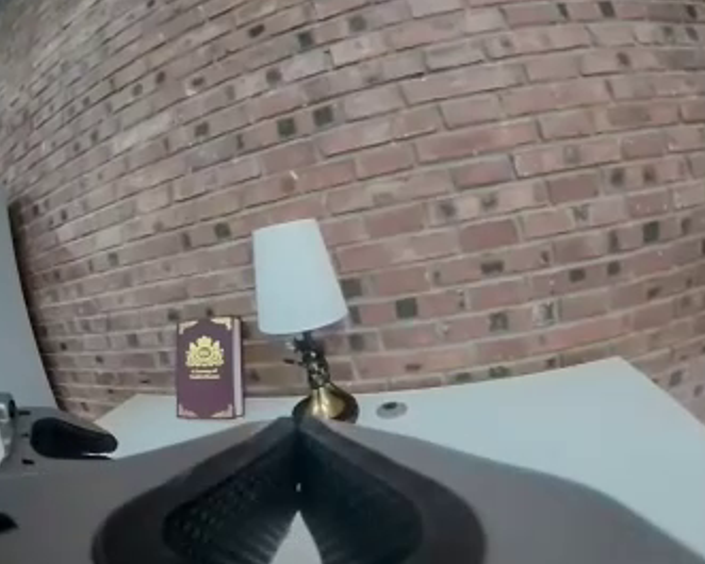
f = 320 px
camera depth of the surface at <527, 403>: 54.1 centimetres
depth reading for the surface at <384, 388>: 69.1 centimetres
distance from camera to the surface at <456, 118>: 56.2 centimetres
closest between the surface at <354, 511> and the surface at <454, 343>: The surface at <354, 511>
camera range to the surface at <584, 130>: 53.3 centimetres
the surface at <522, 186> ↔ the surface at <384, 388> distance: 49.3 centimetres
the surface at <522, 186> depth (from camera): 57.3 centimetres
